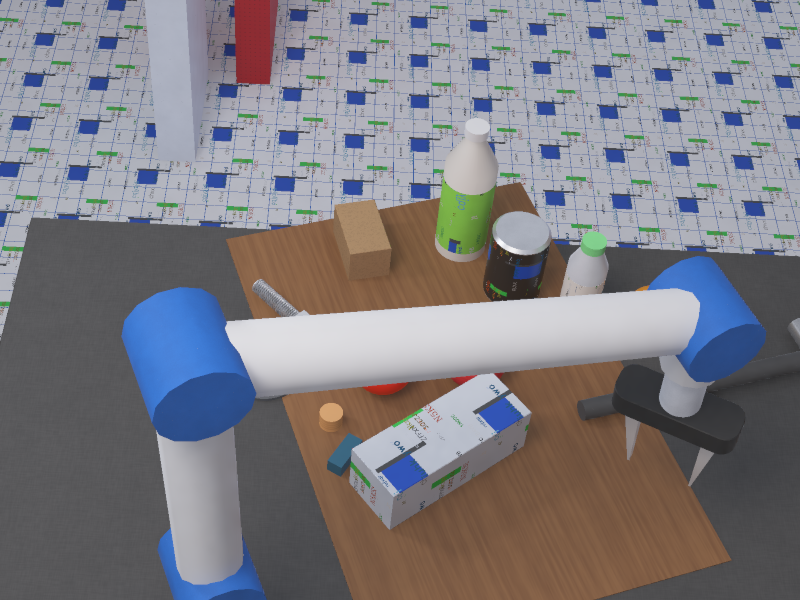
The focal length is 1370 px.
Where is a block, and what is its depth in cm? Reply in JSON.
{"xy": [343, 455], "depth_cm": 156.3}
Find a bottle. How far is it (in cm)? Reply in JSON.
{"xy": [467, 195], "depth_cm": 170.6}
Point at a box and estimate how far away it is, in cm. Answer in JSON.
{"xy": [361, 239], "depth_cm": 174.2}
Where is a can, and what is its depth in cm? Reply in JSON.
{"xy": [516, 257], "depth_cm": 167.4}
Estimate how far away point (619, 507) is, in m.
1.565
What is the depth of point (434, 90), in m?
3.393
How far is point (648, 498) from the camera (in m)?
1.576
